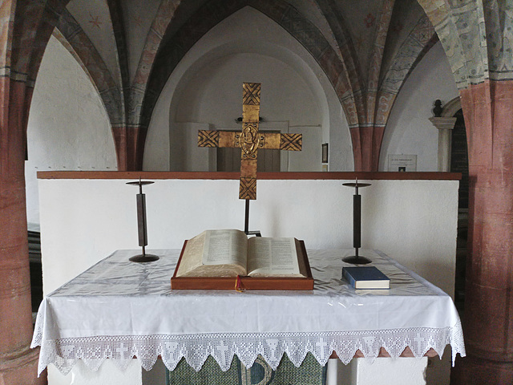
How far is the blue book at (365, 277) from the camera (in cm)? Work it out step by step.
Edge pixels: (341, 279), (390, 279)
Real span ≈ 24.8 cm
Span in the image = 390 - 341 = 49 px
Focal length ≈ 410 px
Distance from the camera = focal length * real span / span in the image = 410 * 24.8 / 49 = 207.5 cm
